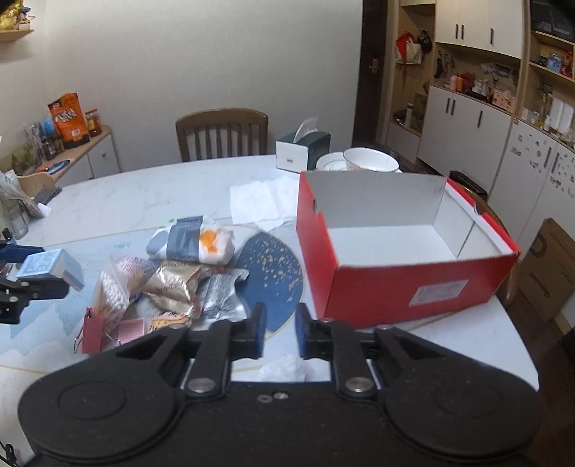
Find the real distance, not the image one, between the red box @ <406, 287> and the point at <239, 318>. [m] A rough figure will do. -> They're about 0.19 m apart.
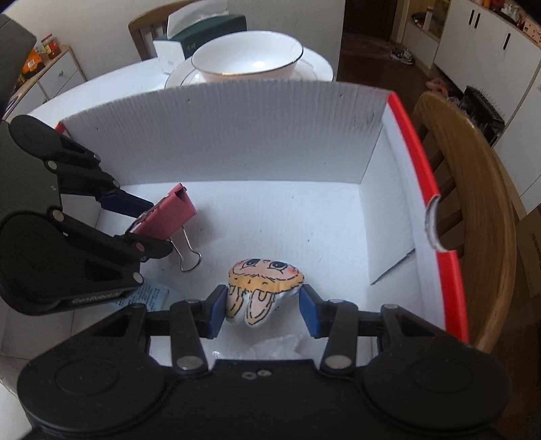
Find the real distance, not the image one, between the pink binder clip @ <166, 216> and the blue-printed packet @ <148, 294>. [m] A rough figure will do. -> They're about 0.06 m apart.
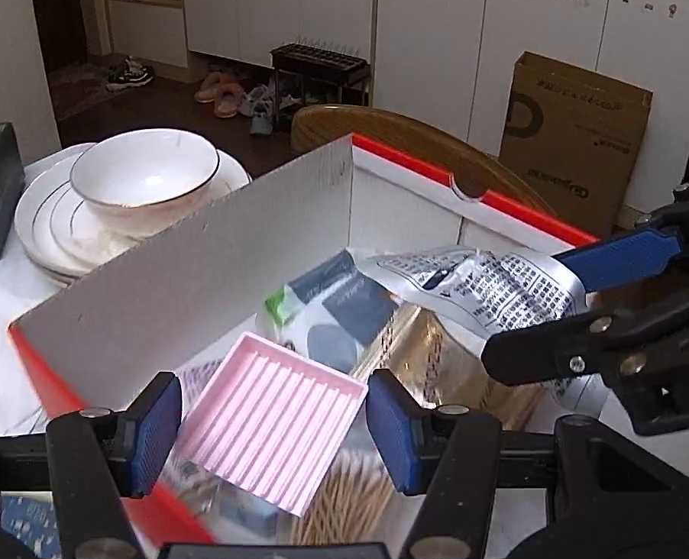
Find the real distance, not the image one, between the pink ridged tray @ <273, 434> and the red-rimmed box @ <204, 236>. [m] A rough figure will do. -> They're about 0.21 m apart.
